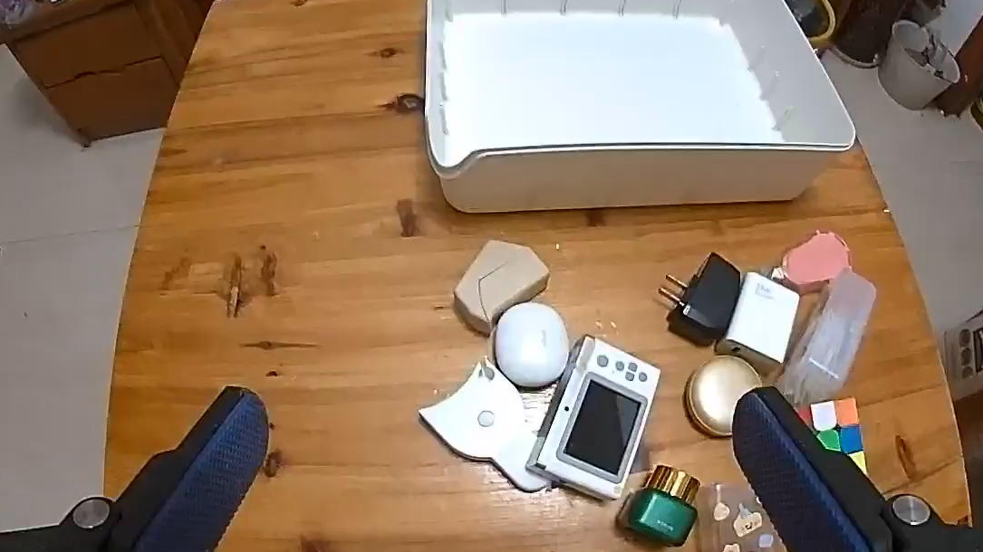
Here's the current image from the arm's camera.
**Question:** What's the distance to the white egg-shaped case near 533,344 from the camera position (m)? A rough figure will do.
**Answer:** approximately 0.33 metres

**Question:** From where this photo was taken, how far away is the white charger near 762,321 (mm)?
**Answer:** approximately 333 millimetres

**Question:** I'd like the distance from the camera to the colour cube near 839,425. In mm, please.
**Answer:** approximately 273 millimetres

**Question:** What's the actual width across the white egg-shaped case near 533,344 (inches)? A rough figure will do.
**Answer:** approximately 2 inches

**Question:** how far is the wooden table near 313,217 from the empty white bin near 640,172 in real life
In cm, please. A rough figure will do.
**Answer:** approximately 23 centimetres

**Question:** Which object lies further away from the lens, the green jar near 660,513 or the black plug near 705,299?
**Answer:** the black plug

